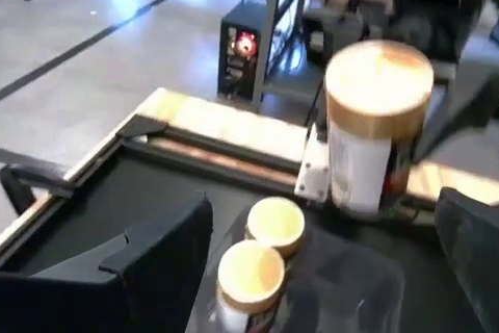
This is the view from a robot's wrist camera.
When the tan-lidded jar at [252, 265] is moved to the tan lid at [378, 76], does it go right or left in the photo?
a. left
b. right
b. right
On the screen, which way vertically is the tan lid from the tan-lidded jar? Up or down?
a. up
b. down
a. up
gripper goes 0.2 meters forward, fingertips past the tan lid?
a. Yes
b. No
a. Yes
